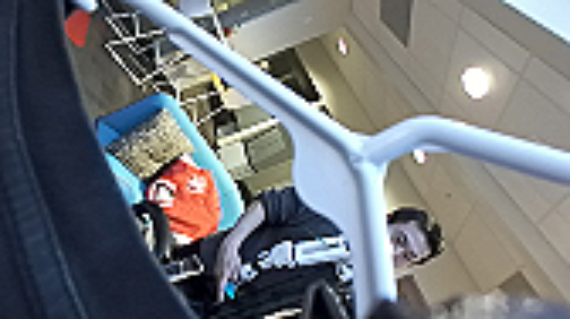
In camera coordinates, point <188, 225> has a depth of 1.55 metres.
